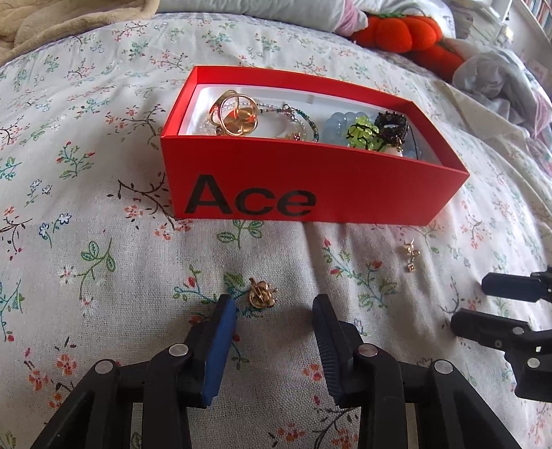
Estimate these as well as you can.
[INFO] the red box distance to camera: 0.117 metres.
[INFO] Euclidean the floral bedspread at pixel column 102, row 275–the red box at pixel column 219, row 177: 0.077 metres.
[INFO] the tiny gold earring at pixel column 261, row 293 width, estimated: 0.012 metres.
[INFO] camera range to the tiny gold earring at pixel column 261, row 293: 0.121 metres.
